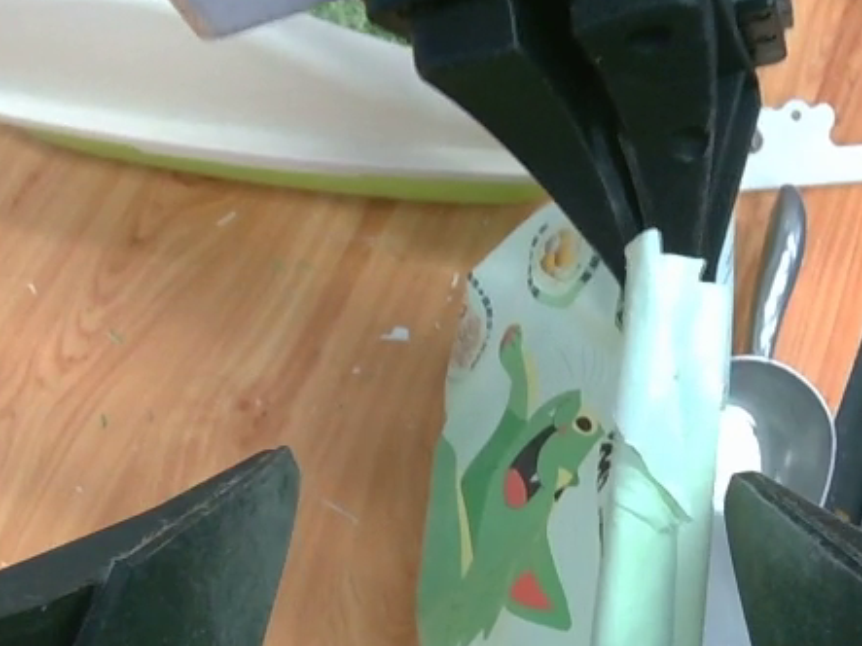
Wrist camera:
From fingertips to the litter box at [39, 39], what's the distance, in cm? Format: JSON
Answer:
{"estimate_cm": 27.7}
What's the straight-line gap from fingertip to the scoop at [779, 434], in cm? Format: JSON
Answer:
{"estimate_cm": 26.1}
